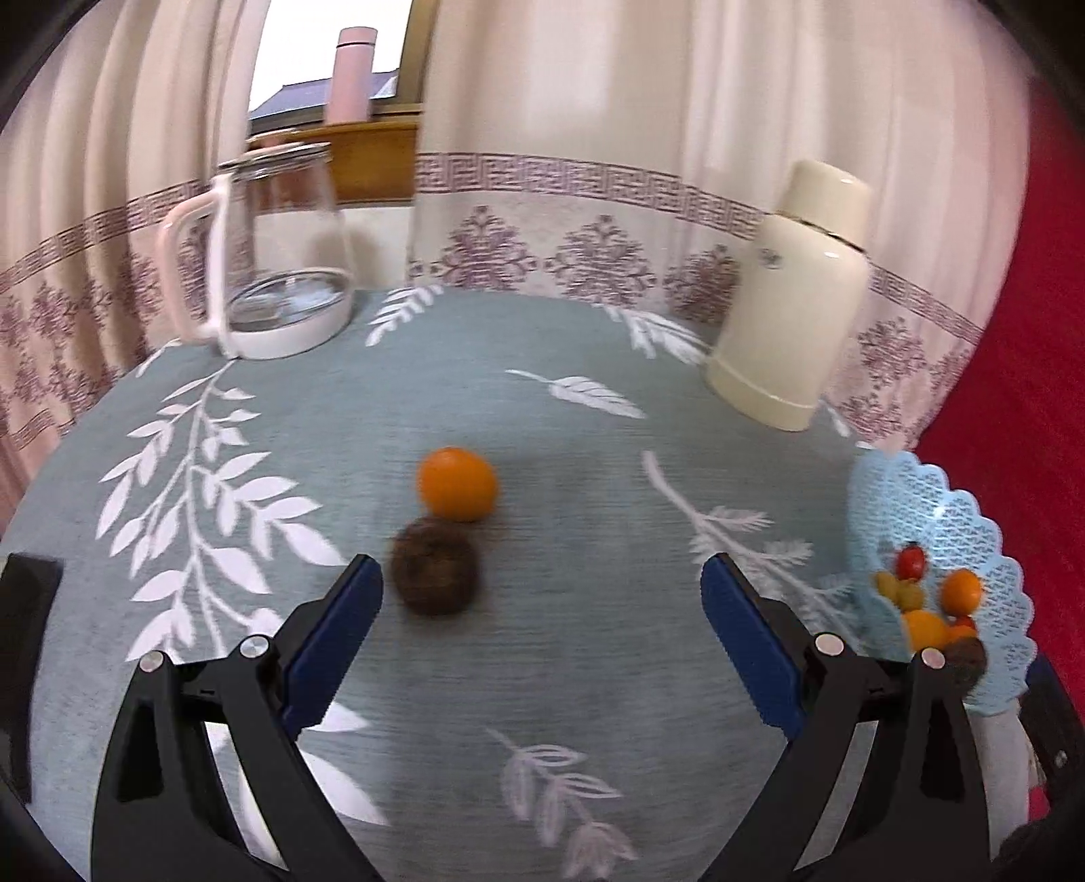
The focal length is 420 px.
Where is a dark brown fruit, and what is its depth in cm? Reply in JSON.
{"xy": [435, 562], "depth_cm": 16.6}
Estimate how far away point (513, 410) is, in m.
0.292
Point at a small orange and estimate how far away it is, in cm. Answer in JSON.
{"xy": [458, 482], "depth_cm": 20.0}
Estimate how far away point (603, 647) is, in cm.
16.7
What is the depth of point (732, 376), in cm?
35.2
